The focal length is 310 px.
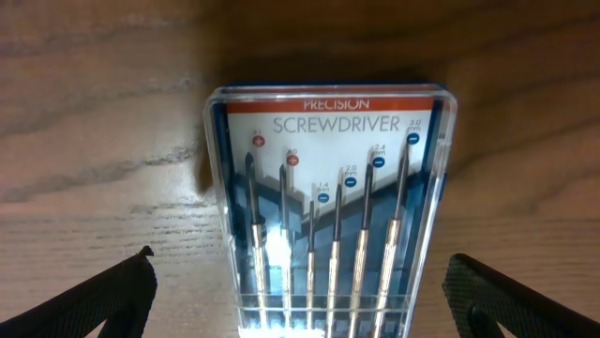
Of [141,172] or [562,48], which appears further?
[141,172]

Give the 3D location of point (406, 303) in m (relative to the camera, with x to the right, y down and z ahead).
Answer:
(0.046, 0.057, 0.127)

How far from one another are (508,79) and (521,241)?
69 millimetres

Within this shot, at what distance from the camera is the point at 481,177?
11.0 cm

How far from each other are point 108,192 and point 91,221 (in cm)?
1.8

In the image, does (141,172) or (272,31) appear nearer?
(272,31)

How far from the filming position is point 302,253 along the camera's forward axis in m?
0.12

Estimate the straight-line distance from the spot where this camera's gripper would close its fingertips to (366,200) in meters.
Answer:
0.04

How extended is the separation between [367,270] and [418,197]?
1.45 inches

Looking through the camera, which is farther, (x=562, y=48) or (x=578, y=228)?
(x=578, y=228)

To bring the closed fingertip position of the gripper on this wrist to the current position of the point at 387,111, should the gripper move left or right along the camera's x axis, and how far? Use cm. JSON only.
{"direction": "right", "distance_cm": 2.9}

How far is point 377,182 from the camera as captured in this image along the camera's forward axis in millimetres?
106

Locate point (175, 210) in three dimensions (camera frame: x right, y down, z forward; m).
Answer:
(-0.048, 0.017, 0.120)

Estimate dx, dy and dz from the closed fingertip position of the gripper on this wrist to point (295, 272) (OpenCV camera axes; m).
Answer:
(0.000, 0.008, 0.028)

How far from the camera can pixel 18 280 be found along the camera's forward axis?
141 millimetres

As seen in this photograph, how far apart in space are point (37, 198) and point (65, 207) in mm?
11

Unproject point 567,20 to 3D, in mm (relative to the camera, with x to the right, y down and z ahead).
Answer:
(78, -42, 87)

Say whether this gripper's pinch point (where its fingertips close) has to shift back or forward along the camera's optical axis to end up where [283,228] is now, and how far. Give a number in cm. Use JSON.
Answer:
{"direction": "forward", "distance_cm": 2.0}

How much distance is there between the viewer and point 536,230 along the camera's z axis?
0.12 m

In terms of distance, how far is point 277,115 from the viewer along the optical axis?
9.7 cm

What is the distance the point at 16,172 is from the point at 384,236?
141 millimetres

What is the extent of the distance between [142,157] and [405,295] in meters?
0.12

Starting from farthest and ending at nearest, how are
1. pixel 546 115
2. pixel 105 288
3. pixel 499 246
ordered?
1. pixel 499 246
2. pixel 546 115
3. pixel 105 288

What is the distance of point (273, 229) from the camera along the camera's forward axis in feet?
0.38

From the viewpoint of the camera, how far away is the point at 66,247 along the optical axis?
13.0 cm

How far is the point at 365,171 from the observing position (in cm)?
10.5

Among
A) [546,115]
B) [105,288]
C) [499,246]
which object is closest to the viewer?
[105,288]
